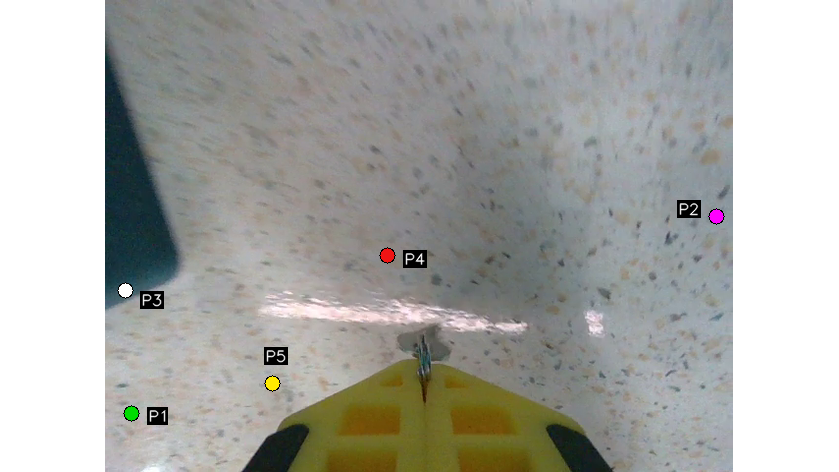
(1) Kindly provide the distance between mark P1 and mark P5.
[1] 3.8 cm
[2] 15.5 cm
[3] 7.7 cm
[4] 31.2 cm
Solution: 3
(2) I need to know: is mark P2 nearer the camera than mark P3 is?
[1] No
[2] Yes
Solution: 2
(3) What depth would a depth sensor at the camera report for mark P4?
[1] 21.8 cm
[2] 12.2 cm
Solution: 2
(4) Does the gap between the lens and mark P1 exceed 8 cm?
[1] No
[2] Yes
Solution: 2
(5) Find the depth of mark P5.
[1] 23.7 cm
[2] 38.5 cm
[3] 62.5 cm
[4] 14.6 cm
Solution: 4
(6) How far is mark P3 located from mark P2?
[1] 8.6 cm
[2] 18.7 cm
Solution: 2
